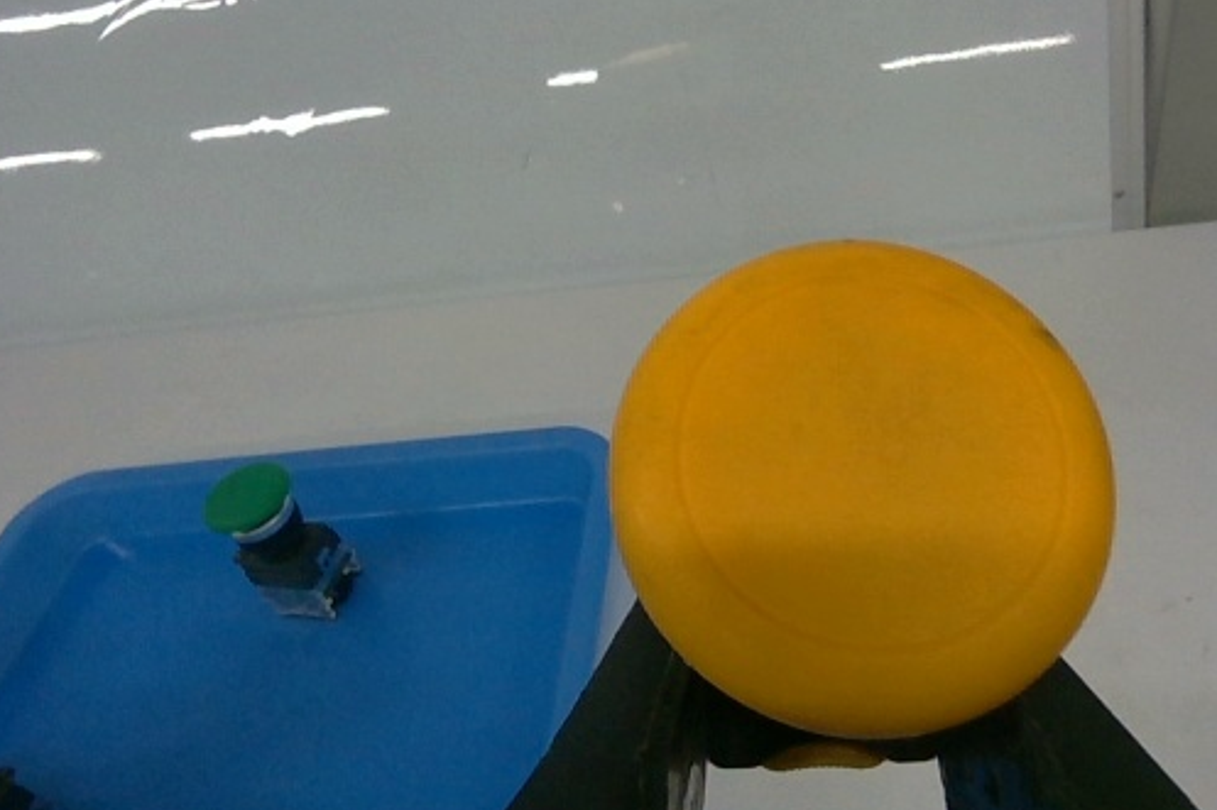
Printed on a clear overhead transparency and flipped over, which side of the yellow button at column 865, row 471 would the green button at column 255, row 490 show up on, right or left? right
If my eyes are on the green button at column 255, row 490 and I'm where the camera is, should I glance right or left to spot the yellow button at column 865, row 471? right
If the green button at column 255, row 490 were put where the yellow button at column 865, row 471 is and the yellow button at column 865, row 471 where the green button at column 255, row 490 is, would the yellow button at column 865, row 471 be moving toward the camera? no
Which direction should the yellow button at column 865, row 471 be pushed, away from the camera or toward the camera, so it ends up the same distance from the lens as the green button at column 255, row 490? away from the camera
